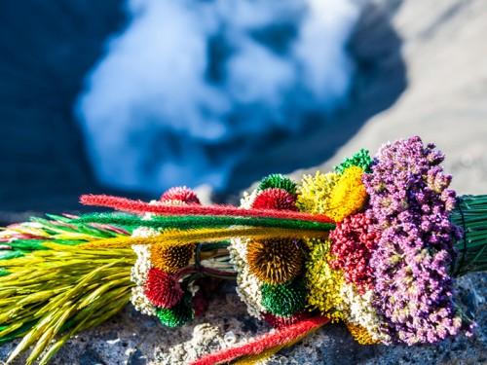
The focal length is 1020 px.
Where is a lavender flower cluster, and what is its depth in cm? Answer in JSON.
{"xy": [414, 241], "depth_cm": 67.5}
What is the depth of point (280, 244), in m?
0.709
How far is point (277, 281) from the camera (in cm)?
71.0
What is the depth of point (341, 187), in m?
0.705
